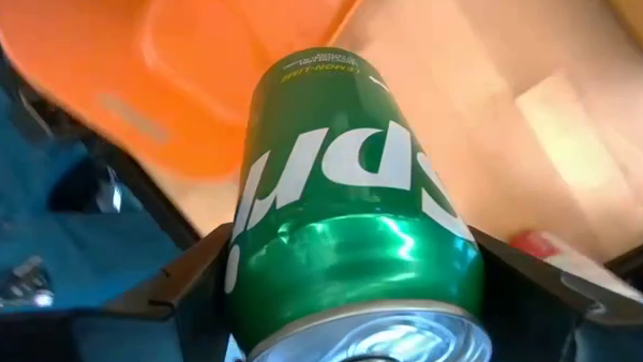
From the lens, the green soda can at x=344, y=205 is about 7.3 cm away.
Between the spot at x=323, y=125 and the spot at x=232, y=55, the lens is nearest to the spot at x=323, y=125.
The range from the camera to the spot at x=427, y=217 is 7.4 cm.
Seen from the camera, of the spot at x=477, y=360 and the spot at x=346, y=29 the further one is the spot at x=346, y=29.
